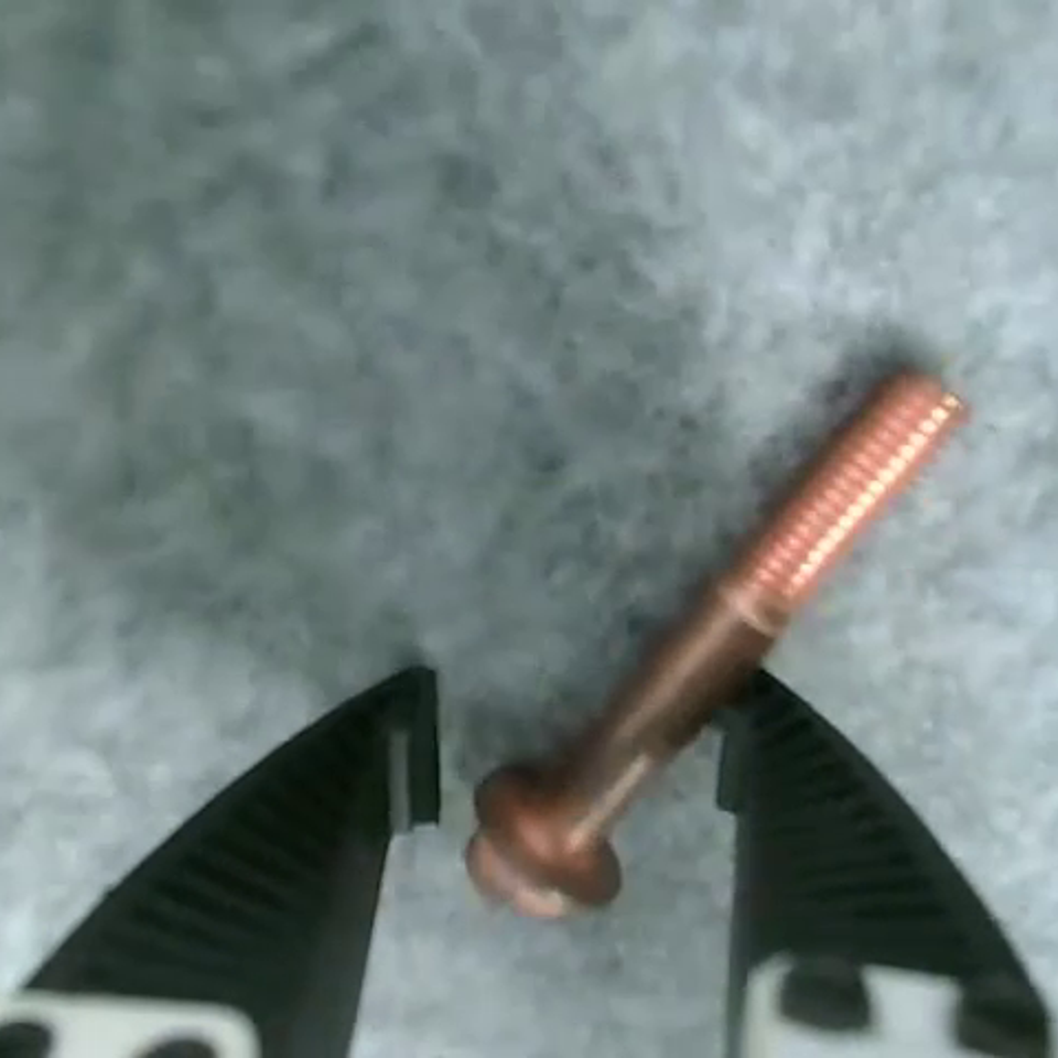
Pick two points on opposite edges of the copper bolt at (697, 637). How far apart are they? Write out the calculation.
Physical span ~ 7.5 cm
Edge pixels: (504, 901), (884, 384)
Apparent span = sqrt((884 - 504)**2 + (901 - 384)**2) = 642 px
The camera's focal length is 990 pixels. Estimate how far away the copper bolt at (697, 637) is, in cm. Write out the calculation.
Depth = focal length * physical span / apparent span = 990 * 7.5 / 642 = 11.6 cm
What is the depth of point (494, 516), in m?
0.111
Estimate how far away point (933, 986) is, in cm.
7.5
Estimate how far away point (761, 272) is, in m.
0.099
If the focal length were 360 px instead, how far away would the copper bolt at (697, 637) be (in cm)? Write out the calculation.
Depth = focal length * physical span / apparent span = 360 * 7.5 / 642 = 4.2 cm
